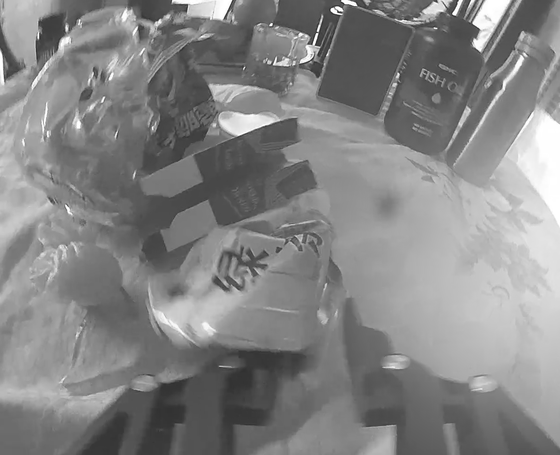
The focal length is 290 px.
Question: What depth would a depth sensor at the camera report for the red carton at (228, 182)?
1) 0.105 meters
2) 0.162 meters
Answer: 2

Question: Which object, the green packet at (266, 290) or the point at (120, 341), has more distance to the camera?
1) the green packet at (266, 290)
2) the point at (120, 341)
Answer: 2

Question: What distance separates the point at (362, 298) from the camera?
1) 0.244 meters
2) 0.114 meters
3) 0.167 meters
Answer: 3

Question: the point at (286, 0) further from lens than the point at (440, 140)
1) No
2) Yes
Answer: 2

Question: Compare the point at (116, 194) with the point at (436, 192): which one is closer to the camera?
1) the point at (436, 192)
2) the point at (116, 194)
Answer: 2

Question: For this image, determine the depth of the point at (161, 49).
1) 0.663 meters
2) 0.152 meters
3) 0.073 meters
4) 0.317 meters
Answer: 2

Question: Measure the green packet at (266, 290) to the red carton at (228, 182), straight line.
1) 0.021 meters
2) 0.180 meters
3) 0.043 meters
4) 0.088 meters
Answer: 4

